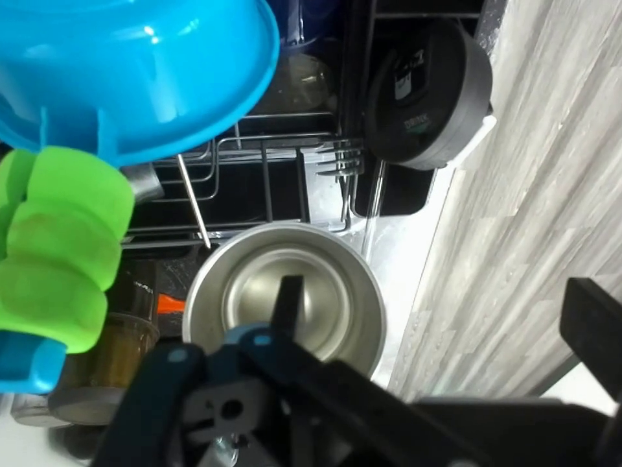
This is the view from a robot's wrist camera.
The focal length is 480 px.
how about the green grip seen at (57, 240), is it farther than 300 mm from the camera no
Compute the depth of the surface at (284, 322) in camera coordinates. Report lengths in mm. approximately 127 mm
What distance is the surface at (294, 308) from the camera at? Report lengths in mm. approximately 134 mm
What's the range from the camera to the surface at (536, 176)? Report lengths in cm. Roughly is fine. approximately 199 cm
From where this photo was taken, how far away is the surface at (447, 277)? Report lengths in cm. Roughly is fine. approximately 271 cm
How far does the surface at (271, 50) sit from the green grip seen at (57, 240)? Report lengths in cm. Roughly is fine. approximately 11 cm
